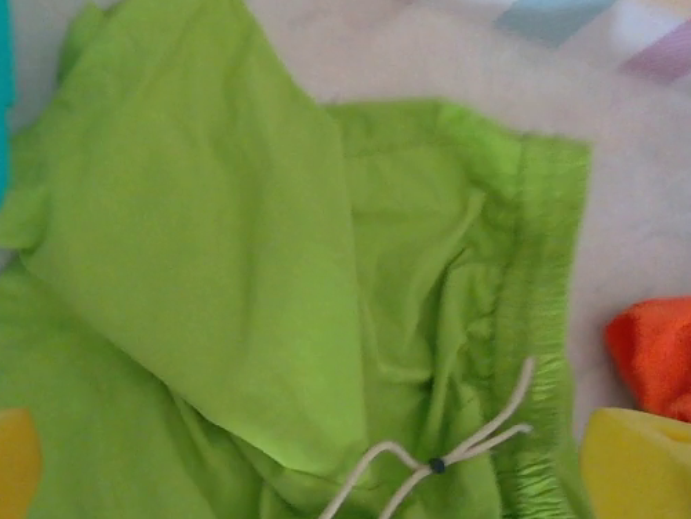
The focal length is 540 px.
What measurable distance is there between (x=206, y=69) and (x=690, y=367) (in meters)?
0.430

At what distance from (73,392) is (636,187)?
53.7 cm

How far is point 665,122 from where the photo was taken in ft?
2.008

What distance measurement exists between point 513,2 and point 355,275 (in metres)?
0.333

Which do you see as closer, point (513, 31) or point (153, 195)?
point (153, 195)

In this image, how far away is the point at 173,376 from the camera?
0.894ft

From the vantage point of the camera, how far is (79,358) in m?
0.282

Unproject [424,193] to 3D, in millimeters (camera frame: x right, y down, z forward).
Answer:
(59, -50, 414)

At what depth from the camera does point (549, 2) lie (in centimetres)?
49.4

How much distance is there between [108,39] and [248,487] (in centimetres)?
26.1

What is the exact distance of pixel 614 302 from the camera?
1.642 ft

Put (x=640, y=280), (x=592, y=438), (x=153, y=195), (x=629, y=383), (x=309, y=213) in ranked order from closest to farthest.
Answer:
1. (x=592, y=438)
2. (x=153, y=195)
3. (x=309, y=213)
4. (x=629, y=383)
5. (x=640, y=280)

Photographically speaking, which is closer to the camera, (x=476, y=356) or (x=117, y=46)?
(x=117, y=46)

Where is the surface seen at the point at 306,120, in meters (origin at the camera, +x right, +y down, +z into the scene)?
(-0.025, -0.089, 0.344)

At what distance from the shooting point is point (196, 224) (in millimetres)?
288

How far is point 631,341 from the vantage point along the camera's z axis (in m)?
0.448

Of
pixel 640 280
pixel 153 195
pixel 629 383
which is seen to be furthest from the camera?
pixel 640 280

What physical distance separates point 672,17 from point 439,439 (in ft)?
1.514

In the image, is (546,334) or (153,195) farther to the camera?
(546,334)

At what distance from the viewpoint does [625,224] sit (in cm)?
53.6

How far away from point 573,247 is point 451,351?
0.113 m

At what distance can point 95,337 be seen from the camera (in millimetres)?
288

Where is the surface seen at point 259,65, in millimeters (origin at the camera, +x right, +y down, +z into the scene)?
(-56, -126, 344)
